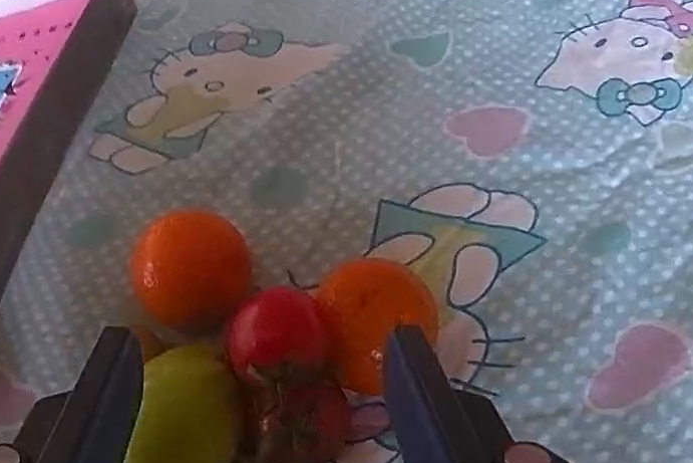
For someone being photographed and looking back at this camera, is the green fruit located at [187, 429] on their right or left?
right
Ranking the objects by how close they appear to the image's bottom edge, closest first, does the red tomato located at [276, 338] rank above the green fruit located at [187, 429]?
no
